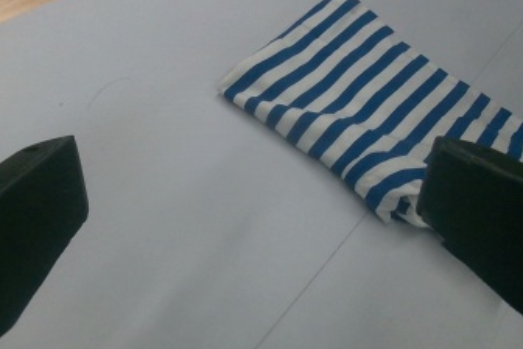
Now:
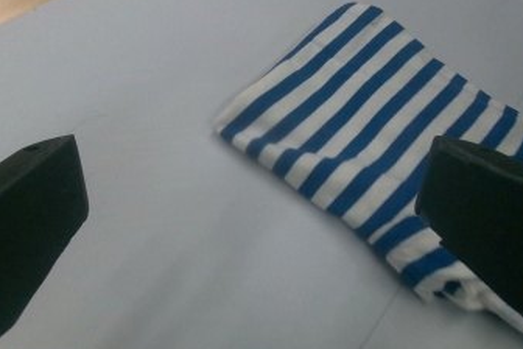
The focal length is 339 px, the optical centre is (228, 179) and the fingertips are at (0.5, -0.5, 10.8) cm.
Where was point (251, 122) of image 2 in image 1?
[249, 85]
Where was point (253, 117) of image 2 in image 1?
[251, 81]
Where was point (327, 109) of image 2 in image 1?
[313, 78]
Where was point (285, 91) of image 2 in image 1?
[277, 62]
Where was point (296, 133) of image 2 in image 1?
[286, 94]
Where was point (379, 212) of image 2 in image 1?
[349, 151]
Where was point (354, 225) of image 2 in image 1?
[329, 164]
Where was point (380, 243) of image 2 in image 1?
[350, 175]
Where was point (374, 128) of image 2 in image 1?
[350, 93]
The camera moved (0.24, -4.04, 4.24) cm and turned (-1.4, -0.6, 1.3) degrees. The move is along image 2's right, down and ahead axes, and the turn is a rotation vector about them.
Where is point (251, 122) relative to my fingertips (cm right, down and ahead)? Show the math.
Same point in image 1: (249, 85)
Lens distortion: small
Corrected for the turn = (249, 85) rotated by (1.4, 0.6, -1.3) degrees = (250, 75)
Parallax in y = 75 - 122 = -47 px
Pixels from centre = 75 - 179 = -104 px
Depth = (focal length * move down - pixels from centre * move ahead) / parallax = (339 * (-4.04) - (-104) * 4.24) / (-47) = (-1369.56 - (-440.96)) / (-47) = -928.6 / (-47) = 19.8 cm
Right of the camera = (x - centre x) * depth / focal length = (251 - 228) * 19.8 / 339 = 1.3 cm
Down from the camera = (y - centre y) * depth / focal length = (122 - 179) * 19.8 / 339 = -3.3 cm
Offset = (right, down, depth) - fingertips = (1.3, -3.3, 19.8) - (0.5, -0.5, 10.8) = (0.8, -2.8, 9.0) cm
Is that point where the fingertips would close? no
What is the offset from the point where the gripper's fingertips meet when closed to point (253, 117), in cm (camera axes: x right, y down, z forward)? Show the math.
Same point in image 1: (251, 81)
Lens distortion: small
Corrected for the turn = (251, 81) rotated by (1.4, 0.6, -1.3) degrees = (252, 71)
Parallax in y = 71 - 117 = -46 px
Pixels from centre = 71 - 179 = -108 px
Depth = (focal length * move down - pixels from centre * move ahead) / parallax = (339 * (-4.04) - (-108) * 4.24) / (-46) = (-1369.56 - (-457.92)) / (-46) = -911.64 / (-46) = 19.8 cm
Right of the camera = (x - centre x) * depth / focal length = (253 - 228) * 19.8 / 339 = 1.5 cm
Down from the camera = (y - centre y) * depth / focal length = (117 - 179) * 19.8 / 339 = -3.6 cm
Offset = (right, down, depth) - fingertips = (1.5, -3.6, 19.8) - (0.5, -0.5, 10.8) = (1.0, -3.1, 9.0) cm
Is that point where the fingertips would close? no
